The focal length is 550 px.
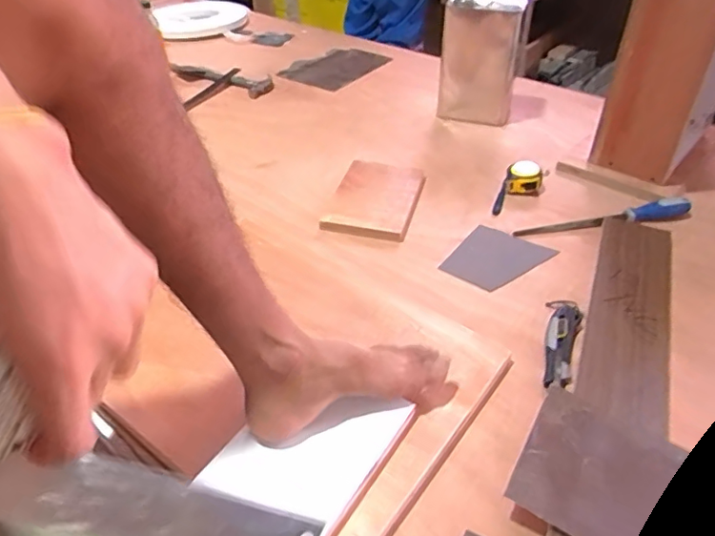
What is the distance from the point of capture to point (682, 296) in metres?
0.803

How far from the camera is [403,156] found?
1089mm

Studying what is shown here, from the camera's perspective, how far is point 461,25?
1178mm

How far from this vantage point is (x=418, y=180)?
1.020 meters

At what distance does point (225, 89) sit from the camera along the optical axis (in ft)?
4.452

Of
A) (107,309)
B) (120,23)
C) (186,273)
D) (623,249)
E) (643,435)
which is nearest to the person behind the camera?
(107,309)

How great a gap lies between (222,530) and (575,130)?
3.496ft

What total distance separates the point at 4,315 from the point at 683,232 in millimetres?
942

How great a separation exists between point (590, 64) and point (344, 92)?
0.914 meters

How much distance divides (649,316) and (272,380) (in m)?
0.514

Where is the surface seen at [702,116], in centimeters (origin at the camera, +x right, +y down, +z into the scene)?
(67.2, -29.5, 107.4)

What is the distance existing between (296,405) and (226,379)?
0.525 feet

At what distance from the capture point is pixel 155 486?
1.187ft

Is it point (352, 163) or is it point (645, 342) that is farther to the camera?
point (352, 163)

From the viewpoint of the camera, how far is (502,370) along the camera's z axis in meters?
0.680

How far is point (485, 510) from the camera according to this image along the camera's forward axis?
561 mm

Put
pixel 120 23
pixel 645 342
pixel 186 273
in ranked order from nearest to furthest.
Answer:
pixel 120 23, pixel 186 273, pixel 645 342

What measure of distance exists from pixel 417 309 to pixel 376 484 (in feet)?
0.844

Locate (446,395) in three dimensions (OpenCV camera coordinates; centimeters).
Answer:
(10.5, 14.9, 64.6)

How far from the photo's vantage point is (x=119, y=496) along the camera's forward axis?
34.9 centimetres

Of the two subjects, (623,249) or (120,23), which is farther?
(623,249)

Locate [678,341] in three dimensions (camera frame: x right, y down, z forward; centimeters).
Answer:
(42.0, 9.7, 72.1)
